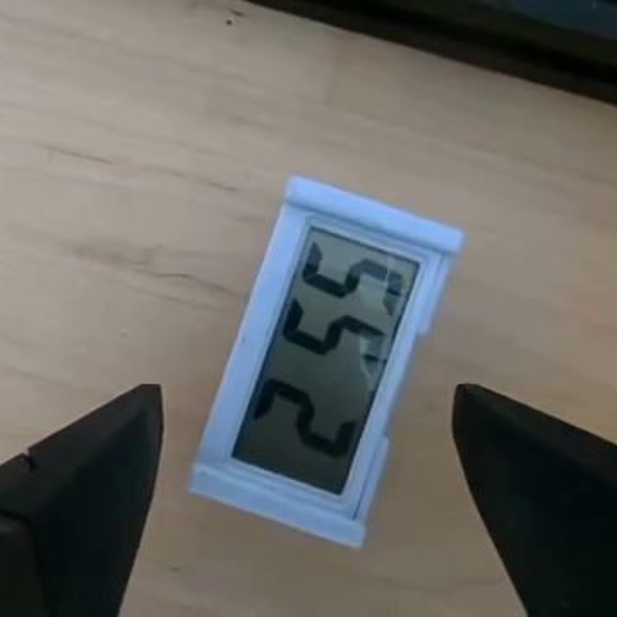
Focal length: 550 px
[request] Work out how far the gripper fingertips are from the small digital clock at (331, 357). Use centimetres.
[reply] 1.5
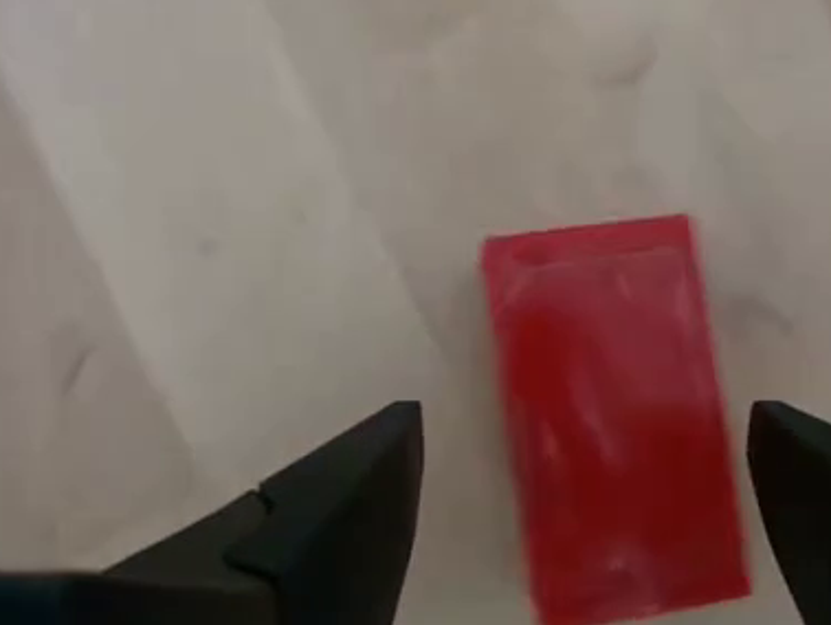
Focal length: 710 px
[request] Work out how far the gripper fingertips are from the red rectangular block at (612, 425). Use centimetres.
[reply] 0.4
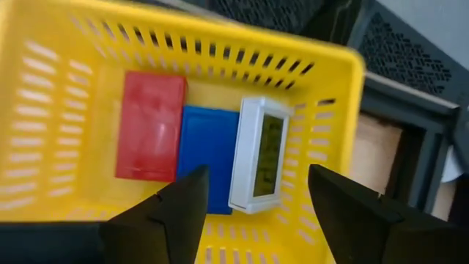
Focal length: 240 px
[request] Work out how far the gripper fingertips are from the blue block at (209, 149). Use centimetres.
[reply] 3.9
